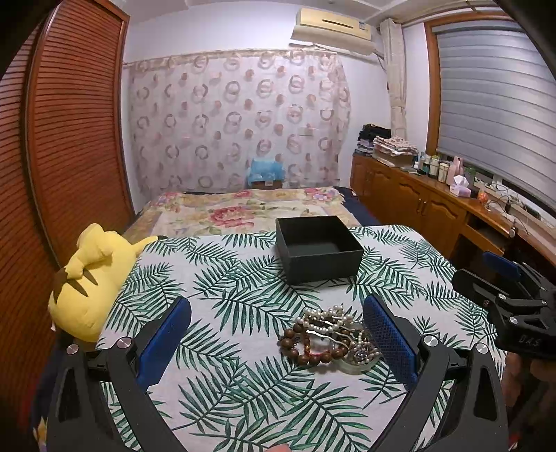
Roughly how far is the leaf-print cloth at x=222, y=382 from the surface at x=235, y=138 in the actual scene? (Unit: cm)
211 centimeters
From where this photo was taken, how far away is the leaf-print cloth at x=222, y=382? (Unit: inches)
8 inches
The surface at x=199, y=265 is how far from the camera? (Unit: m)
0.38 meters
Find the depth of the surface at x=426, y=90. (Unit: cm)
130 centimeters
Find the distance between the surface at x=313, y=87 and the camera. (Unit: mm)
1762 millimeters
